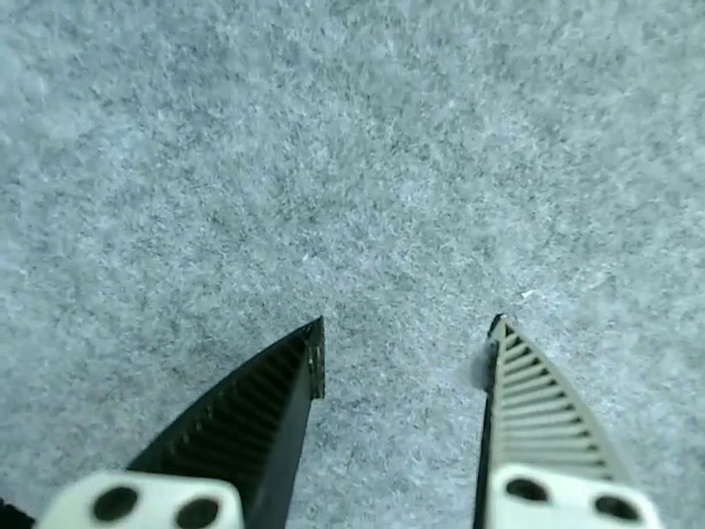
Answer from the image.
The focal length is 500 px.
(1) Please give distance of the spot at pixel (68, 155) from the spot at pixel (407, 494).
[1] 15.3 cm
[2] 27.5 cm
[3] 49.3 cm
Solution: [1] 15.3 cm
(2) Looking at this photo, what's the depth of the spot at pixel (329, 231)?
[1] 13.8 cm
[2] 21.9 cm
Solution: [1] 13.8 cm
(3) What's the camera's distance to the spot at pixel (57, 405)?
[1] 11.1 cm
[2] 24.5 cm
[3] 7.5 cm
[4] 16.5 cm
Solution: [4] 16.5 cm
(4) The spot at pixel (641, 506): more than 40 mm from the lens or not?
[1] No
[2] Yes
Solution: [2] Yes
